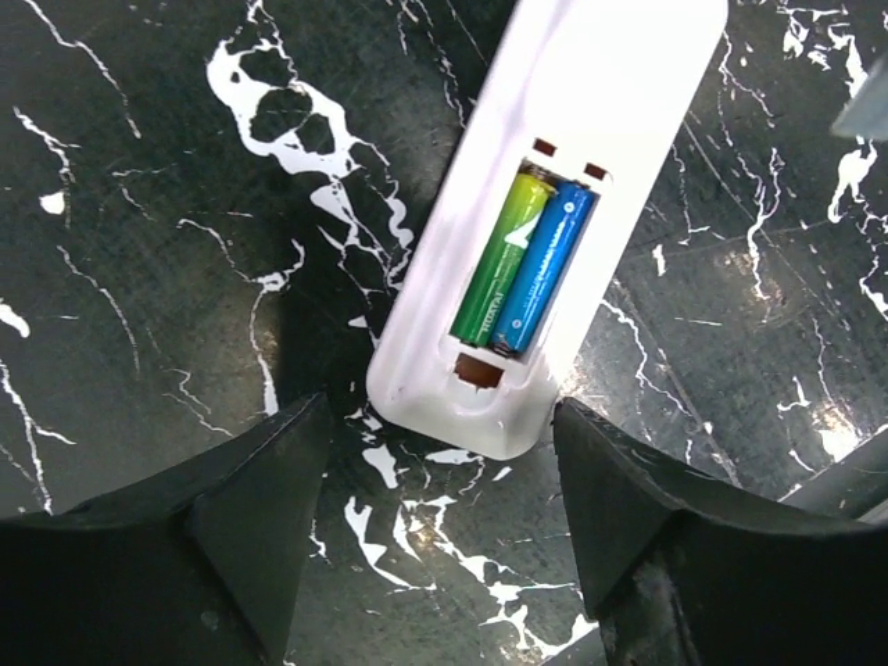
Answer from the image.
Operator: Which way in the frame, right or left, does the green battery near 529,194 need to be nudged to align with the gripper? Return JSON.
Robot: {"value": "left"}
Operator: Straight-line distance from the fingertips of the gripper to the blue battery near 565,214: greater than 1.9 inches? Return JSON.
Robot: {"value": true}
